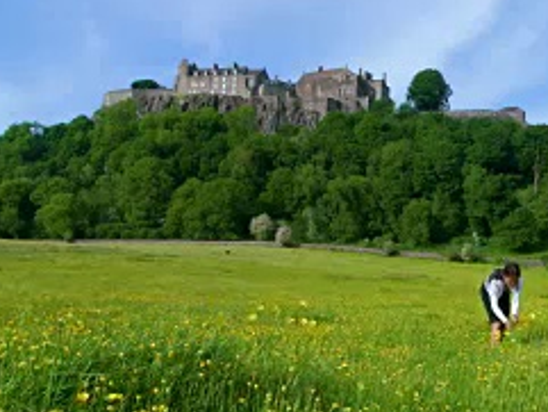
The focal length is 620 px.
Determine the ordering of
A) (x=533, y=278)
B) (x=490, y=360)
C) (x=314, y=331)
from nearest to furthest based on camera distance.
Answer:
1. (x=490, y=360)
2. (x=314, y=331)
3. (x=533, y=278)

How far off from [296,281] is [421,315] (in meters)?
26.5

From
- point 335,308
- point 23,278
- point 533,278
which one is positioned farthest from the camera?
point 533,278

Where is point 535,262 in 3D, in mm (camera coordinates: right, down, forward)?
(32718, 6987, 72612)

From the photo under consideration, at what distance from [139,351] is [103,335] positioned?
1.71 meters

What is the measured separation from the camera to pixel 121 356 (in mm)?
4499

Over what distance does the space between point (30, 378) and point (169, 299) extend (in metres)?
19.3

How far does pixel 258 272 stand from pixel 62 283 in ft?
56.1

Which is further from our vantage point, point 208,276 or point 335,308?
point 208,276

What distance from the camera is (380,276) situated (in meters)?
49.2

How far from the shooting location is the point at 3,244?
57.5 metres

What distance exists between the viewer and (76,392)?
410 cm

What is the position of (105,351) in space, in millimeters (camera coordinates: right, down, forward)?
(-1139, 1047, 4587)

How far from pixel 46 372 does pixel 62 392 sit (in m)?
0.16

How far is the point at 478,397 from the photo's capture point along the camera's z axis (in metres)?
4.71

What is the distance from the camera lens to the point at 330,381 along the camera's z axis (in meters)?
4.86

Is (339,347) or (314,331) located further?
(314,331)

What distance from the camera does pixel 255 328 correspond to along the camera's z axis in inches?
404

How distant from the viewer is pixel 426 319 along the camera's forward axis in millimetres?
14439

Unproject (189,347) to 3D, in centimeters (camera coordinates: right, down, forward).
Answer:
(-62, 111, 494)

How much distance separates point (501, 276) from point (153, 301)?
42.0 ft

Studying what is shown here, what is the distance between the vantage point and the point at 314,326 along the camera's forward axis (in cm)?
1086
